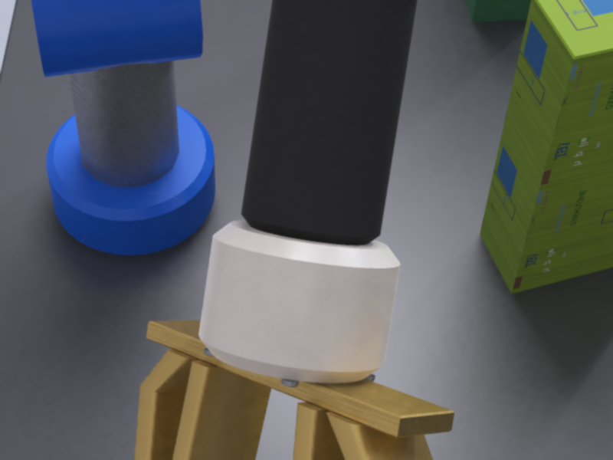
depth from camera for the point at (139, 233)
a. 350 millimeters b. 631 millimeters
b
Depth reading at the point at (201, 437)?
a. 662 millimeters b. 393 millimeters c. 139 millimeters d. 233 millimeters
b
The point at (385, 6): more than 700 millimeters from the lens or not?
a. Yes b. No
b
